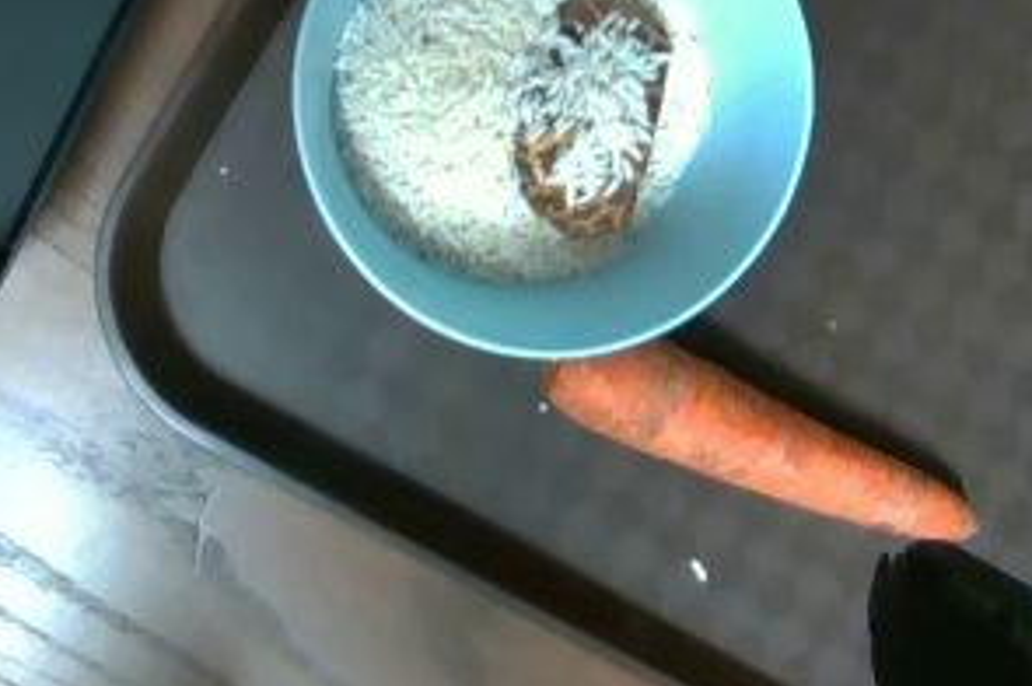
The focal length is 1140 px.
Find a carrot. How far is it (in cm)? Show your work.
Location: (648, 397)
Endpoints: (745, 488), (778, 403)
Size in pixels = sqrt((778 - 745)^2 + (488 - 403)^2) = 91 px
Physical size ≈ 2.4 cm
Depth = focal length * physical size / size in pixels = 1140 * 2.4 / 91 = 30.1 cm
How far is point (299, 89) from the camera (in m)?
0.251
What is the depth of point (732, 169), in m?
0.281
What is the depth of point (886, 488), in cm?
30.1
